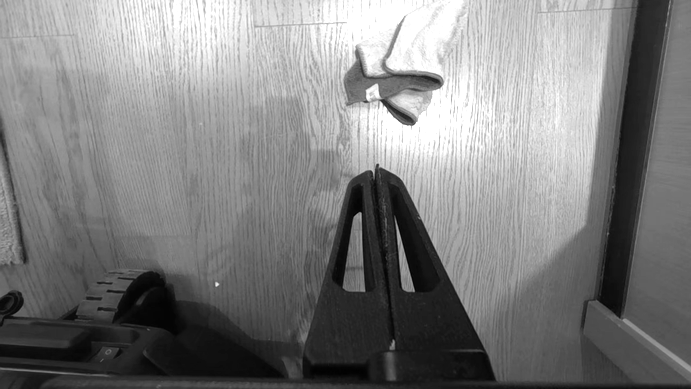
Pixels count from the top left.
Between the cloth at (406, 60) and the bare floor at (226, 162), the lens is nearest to the cloth.
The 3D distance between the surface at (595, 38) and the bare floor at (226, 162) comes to 548mm.
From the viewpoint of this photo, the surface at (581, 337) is 555mm away.
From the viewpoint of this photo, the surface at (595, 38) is 469mm away.
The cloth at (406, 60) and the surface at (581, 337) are 521mm apart.
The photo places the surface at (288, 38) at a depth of 477mm.
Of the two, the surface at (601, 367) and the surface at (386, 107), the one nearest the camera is the surface at (386, 107).
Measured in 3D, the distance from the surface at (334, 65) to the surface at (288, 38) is 72mm.
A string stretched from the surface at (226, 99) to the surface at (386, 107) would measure 229mm.
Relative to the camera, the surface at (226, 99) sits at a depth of 496mm.
